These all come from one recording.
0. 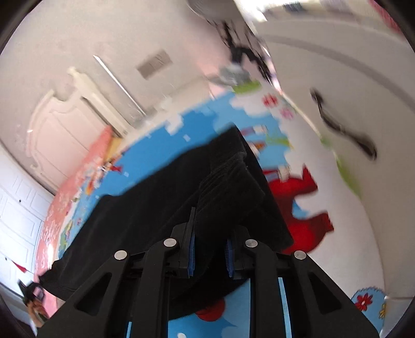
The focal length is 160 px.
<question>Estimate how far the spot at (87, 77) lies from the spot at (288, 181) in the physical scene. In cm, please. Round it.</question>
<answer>The vector from the spot at (288, 181) to the spot at (87, 77) has a length of 104 centimeters.</answer>
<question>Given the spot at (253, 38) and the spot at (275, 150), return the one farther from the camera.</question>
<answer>Between the spot at (253, 38) and the spot at (275, 150), the greater distance from the camera belongs to the spot at (253, 38).</answer>
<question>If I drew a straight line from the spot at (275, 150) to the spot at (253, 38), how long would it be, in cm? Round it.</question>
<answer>From the spot at (275, 150) to the spot at (253, 38) it is 54 centimeters.</answer>
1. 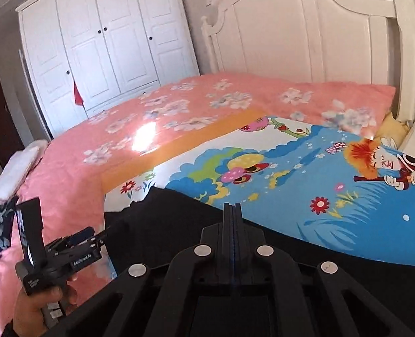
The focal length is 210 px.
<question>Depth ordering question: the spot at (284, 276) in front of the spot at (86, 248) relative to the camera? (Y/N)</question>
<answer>Y.</answer>
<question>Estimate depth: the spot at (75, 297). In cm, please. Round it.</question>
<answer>The z-distance from the camera to the spot at (75, 297) is 26 centimeters.</answer>
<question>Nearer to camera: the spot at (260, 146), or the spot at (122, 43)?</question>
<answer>Measured from the camera, the closer of the spot at (260, 146) and the spot at (122, 43) is the spot at (260, 146).</answer>
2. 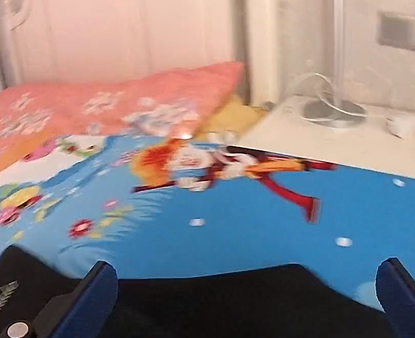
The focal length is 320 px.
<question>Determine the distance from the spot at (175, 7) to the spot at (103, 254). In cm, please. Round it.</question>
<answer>The Euclidean distance from the spot at (175, 7) to the spot at (103, 254) measures 77 centimeters.</answer>
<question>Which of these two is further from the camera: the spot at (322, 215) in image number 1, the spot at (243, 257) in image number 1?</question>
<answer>Seen from the camera, of the spot at (322, 215) in image number 1 and the spot at (243, 257) in image number 1 the further one is the spot at (322, 215) in image number 1.</answer>
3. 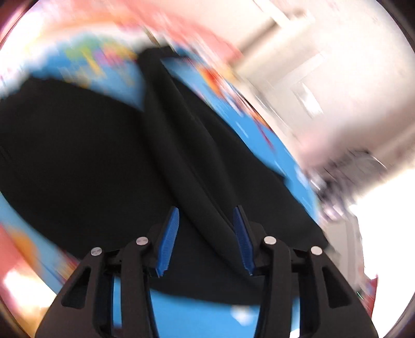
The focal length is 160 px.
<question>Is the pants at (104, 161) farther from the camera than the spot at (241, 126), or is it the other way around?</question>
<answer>As for the pants at (104, 161) and the spot at (241, 126), the farther away is the spot at (241, 126).</answer>
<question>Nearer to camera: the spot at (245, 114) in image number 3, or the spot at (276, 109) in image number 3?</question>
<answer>Comparing the spot at (245, 114) in image number 3 and the spot at (276, 109) in image number 3, the smaller distance from the camera belongs to the spot at (245, 114) in image number 3.</answer>
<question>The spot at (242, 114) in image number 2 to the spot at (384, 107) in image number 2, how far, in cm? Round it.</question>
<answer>Between the spot at (242, 114) in image number 2 and the spot at (384, 107) in image number 2, the distance is 37 centimeters.</answer>
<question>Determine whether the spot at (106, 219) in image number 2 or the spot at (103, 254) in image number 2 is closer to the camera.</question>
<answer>Checking the spot at (106, 219) in image number 2 against the spot at (103, 254) in image number 2, the one with less depth is the spot at (103, 254) in image number 2.</answer>
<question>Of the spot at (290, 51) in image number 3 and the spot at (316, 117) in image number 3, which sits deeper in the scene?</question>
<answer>Checking the spot at (290, 51) in image number 3 against the spot at (316, 117) in image number 3, the farther from the camera turns out to be the spot at (316, 117) in image number 3.</answer>
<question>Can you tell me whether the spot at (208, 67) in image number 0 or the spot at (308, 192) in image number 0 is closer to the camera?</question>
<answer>The spot at (208, 67) in image number 0 and the spot at (308, 192) in image number 0 differ in depth, and the closer of them is the spot at (308, 192) in image number 0.</answer>
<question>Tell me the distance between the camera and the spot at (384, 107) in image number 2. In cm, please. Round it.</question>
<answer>Looking through the camera, the spot at (384, 107) in image number 2 is about 70 centimeters away.</answer>
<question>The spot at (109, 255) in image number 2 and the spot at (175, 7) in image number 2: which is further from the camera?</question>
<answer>Between the spot at (109, 255) in image number 2 and the spot at (175, 7) in image number 2, the more distant from the lens is the spot at (175, 7) in image number 2.</answer>
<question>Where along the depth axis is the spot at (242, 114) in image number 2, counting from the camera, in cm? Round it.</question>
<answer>The scene depth at the spot at (242, 114) in image number 2 is 78 centimeters.</answer>
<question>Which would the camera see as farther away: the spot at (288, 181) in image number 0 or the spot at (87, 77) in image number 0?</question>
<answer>When the spot at (288, 181) in image number 0 and the spot at (87, 77) in image number 0 are compared by camera distance, the farther is the spot at (87, 77) in image number 0.</answer>
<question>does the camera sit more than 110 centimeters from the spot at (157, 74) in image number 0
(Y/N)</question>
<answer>N.</answer>
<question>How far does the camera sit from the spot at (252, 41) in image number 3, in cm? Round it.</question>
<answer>The estimated depth of the spot at (252, 41) in image number 3 from the camera is 58 centimeters.</answer>
